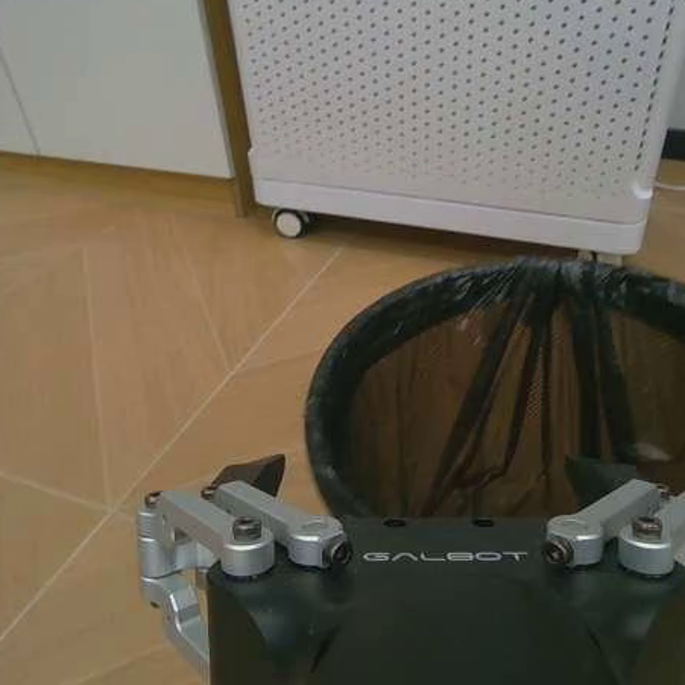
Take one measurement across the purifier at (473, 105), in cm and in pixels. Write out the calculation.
True span ≈ 54.5 cm
Edges: (246, 105), (672, 105)
Apparent span = 672 − 246 = 426 px
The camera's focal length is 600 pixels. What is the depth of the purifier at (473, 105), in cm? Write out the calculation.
Depth = focal length × true span ÷ apparent span = 600 × 54.5 ÷ 426 = 76.8 cm
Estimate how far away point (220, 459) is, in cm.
58.9
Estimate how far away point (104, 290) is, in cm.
83.6
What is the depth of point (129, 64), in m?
0.888
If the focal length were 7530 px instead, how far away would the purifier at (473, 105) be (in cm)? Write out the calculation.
Depth = focal length × true span ÷ apparent span = 7530 × 54.5 ÷ 426 = 963.3 cm
